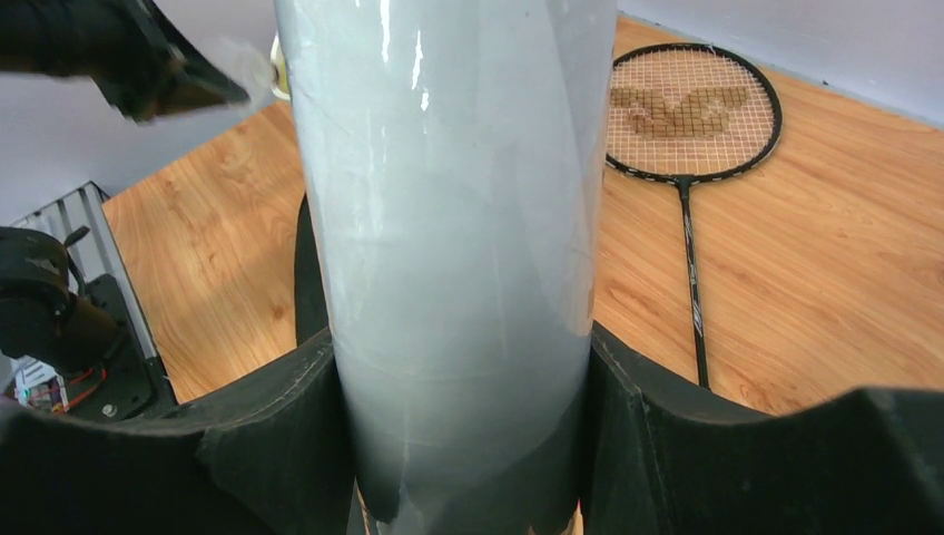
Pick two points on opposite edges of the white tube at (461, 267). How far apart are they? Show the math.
Real span ≈ 4.9 cm
Edges: (322, 267), (595, 267)
Apparent span = 595 - 322 = 273 px
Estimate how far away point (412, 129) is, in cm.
6.7
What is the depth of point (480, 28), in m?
0.063
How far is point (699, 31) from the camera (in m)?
0.607
